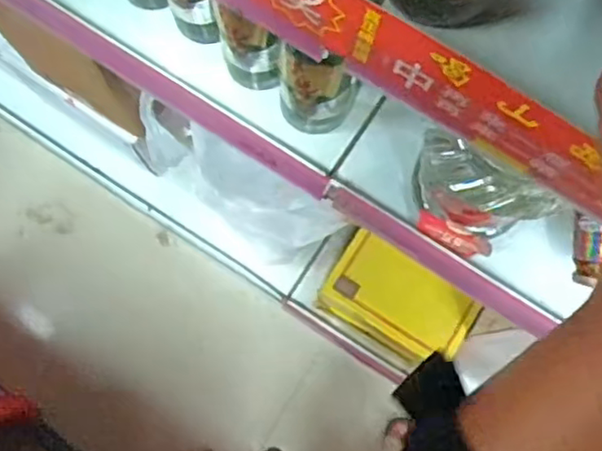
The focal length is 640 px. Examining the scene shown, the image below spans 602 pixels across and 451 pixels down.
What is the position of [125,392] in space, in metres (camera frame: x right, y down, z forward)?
(-0.316, 0.301, 1.148)

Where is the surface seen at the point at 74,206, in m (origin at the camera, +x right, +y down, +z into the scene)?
(-0.416, -0.035, 1.172)

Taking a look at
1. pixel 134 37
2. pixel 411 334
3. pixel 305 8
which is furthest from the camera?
pixel 411 334

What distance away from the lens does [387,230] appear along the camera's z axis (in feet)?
1.923

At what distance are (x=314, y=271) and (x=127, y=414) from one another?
0.432m

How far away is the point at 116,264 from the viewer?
116.1 centimetres

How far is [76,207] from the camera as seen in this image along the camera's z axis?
117.2 centimetres

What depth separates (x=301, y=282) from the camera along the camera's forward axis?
105.6 cm

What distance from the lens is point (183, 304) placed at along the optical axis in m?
1.207

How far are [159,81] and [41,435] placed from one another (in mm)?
682

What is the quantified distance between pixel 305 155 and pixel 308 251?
492 mm

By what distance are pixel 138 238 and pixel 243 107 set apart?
64.2 centimetres

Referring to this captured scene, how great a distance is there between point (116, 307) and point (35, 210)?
9.12 inches

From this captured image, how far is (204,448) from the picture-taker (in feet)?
3.923

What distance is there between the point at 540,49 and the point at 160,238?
969 mm

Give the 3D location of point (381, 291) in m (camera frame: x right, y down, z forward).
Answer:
(0.100, 0.082, 0.793)

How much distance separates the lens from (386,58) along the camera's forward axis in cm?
29.4

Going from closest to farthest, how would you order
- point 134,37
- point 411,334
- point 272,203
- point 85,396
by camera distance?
point 134,37 < point 411,334 < point 272,203 < point 85,396

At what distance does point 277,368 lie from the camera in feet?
4.066

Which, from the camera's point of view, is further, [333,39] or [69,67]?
[69,67]

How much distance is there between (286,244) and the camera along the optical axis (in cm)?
94.9

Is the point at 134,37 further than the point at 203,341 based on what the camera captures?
No
